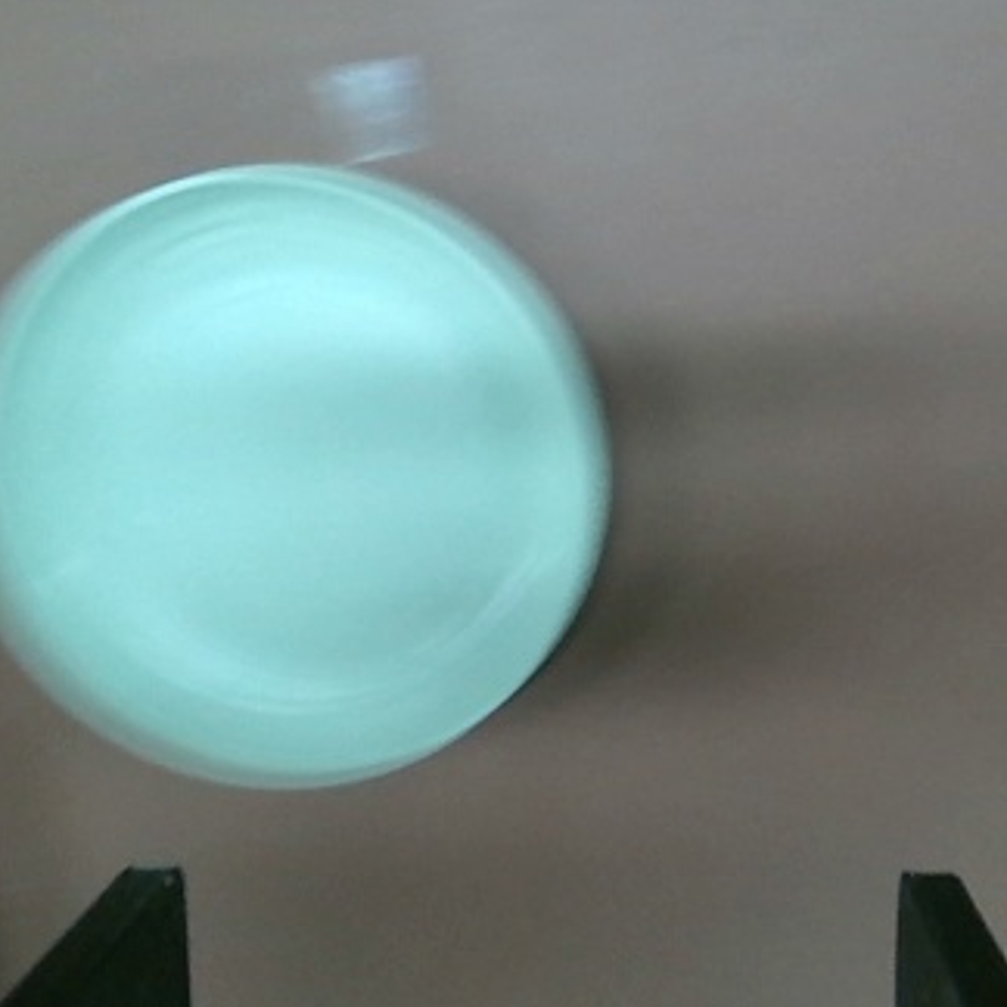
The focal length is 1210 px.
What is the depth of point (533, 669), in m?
0.395
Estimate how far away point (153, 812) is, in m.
0.431
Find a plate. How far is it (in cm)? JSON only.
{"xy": [268, 480], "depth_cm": 39.7}
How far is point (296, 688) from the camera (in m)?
0.408
